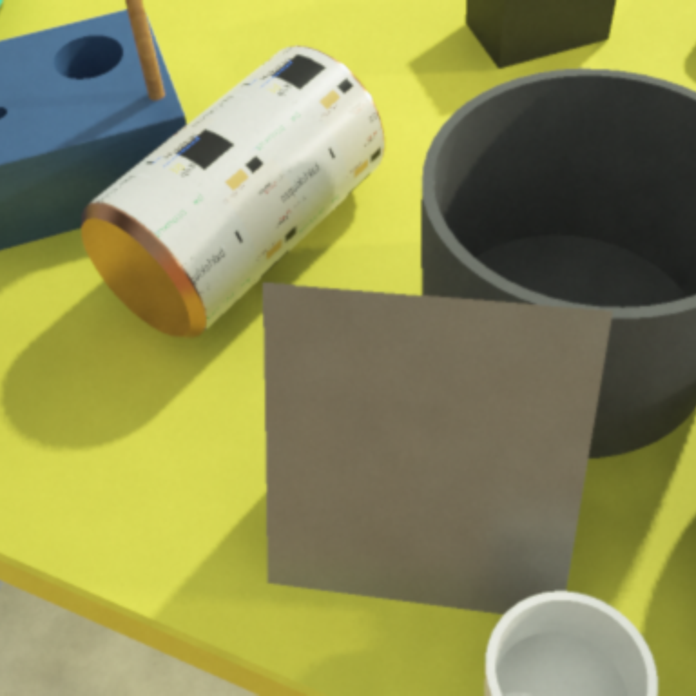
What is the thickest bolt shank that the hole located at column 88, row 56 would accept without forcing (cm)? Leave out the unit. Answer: 3.2
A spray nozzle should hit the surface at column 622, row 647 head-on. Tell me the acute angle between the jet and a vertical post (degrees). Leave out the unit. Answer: 87
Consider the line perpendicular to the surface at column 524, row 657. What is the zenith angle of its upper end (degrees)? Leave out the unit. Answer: 0
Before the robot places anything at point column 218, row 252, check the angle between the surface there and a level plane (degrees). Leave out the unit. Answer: 62
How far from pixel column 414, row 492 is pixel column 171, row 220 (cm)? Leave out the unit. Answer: 13.3
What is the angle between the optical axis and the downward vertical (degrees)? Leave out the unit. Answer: 37
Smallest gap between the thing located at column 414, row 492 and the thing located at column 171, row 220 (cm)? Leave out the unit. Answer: 5.6
